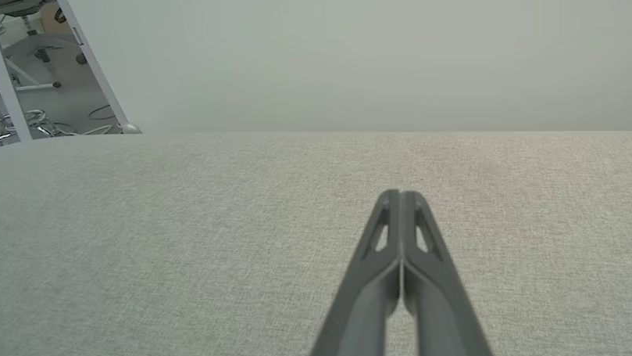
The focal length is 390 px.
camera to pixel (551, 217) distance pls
27.0 cm.
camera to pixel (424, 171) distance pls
35.4 cm.
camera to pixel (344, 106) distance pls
69.8 cm.
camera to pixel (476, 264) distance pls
25.0 cm.
